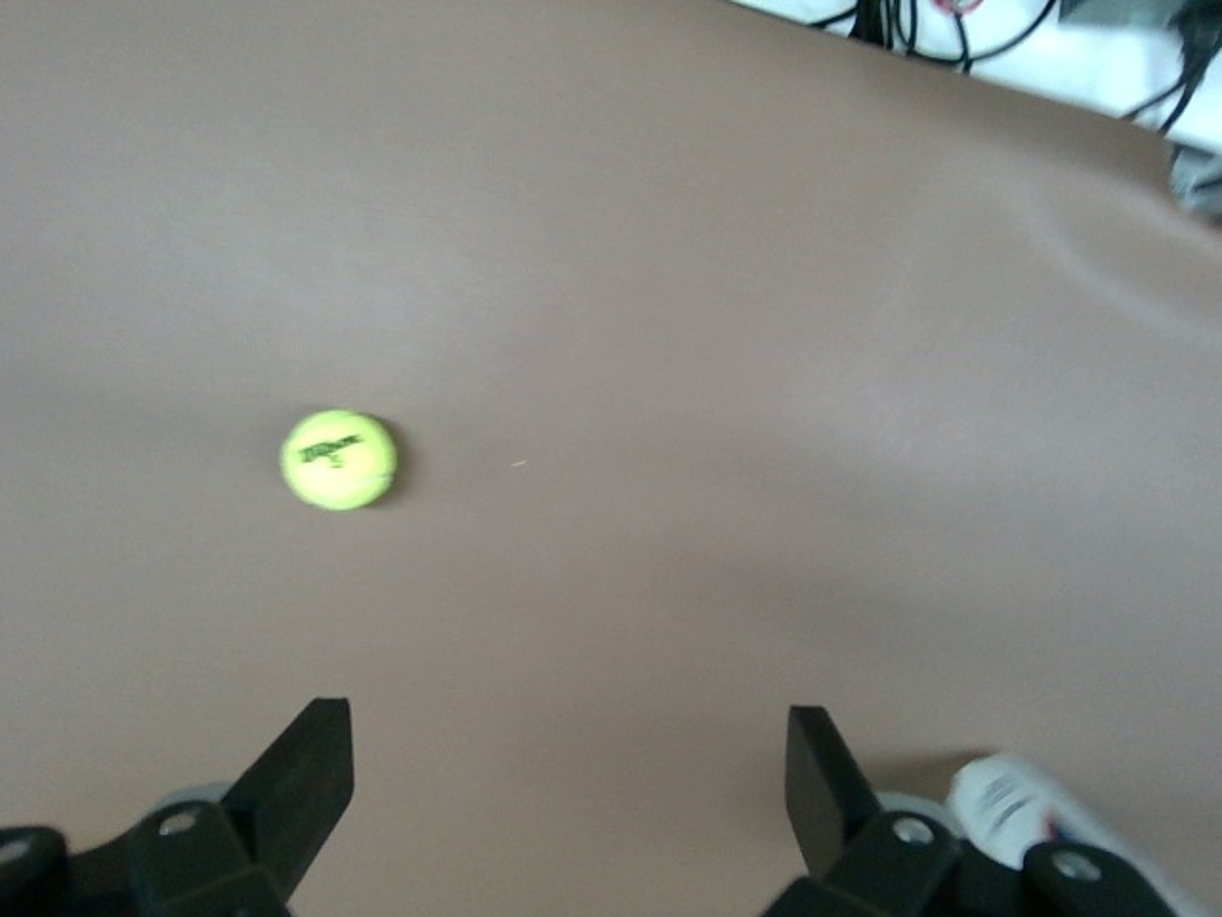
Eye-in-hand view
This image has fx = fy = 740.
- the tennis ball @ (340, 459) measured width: 3.0 inches
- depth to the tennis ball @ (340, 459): 19.1 inches
